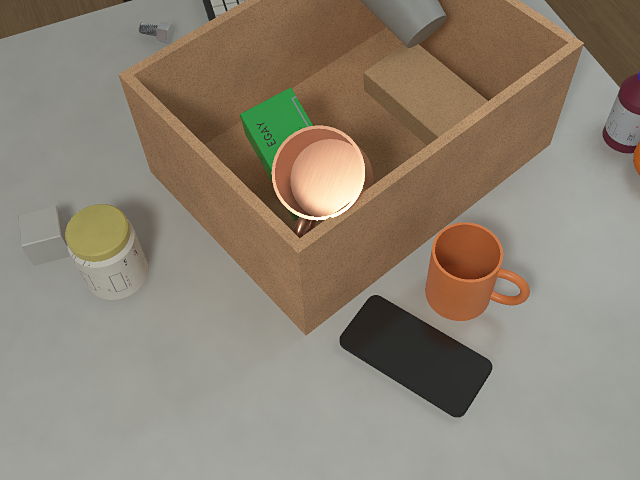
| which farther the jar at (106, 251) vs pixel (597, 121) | Pixel (597, 121). |
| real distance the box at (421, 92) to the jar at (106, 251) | 400 mm. |
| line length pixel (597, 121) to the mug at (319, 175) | 415 mm. |
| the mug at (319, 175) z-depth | 822 mm. |
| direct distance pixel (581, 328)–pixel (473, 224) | 167 mm. |
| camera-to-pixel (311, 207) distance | 823 mm. |
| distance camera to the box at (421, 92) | 932 mm. |
